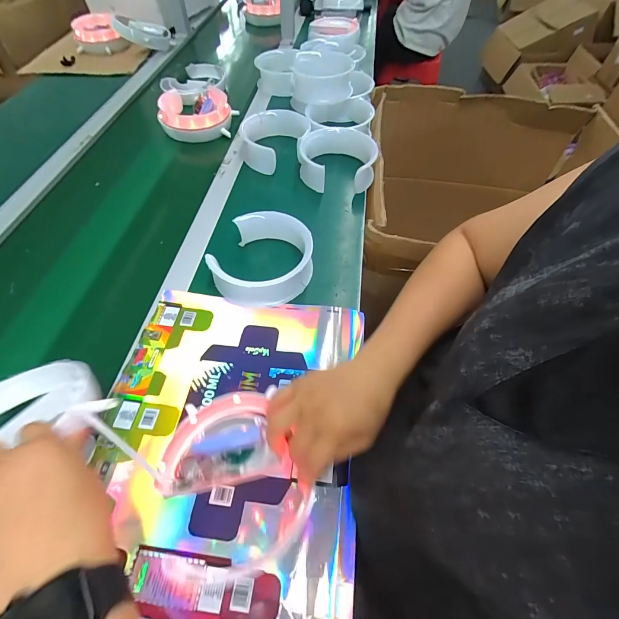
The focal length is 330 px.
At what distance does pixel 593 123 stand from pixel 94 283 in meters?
1.123

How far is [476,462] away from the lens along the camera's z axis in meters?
0.199

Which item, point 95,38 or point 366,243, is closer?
point 366,243

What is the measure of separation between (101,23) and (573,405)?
1443 mm

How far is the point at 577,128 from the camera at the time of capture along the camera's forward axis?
762 millimetres

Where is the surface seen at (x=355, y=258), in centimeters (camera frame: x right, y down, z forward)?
(7.2, -8.0, 51.7)

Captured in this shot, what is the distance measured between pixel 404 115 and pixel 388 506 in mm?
851

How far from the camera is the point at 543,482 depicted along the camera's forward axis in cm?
17.2

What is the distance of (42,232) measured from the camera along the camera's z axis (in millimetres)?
594

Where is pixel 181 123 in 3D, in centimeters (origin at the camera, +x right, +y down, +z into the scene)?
(-27.3, -39.8, 70.8)

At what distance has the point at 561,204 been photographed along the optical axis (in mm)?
272

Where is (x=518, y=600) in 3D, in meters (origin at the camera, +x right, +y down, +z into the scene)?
(0.092, 0.129, 0.147)

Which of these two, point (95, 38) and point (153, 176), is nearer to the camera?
point (153, 176)

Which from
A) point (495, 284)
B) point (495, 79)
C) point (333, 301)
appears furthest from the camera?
point (495, 79)

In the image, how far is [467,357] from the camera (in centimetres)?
23.9

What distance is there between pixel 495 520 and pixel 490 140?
3.048ft

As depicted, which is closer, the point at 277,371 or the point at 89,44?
the point at 277,371

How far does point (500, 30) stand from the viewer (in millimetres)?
1849

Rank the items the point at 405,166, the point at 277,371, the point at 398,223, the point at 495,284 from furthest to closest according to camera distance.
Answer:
1. the point at 398,223
2. the point at 405,166
3. the point at 277,371
4. the point at 495,284

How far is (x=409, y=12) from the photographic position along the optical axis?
1.266m

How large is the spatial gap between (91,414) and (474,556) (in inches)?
11.87

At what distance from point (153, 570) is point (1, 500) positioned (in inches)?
6.66

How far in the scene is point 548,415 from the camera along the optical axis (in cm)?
19.3
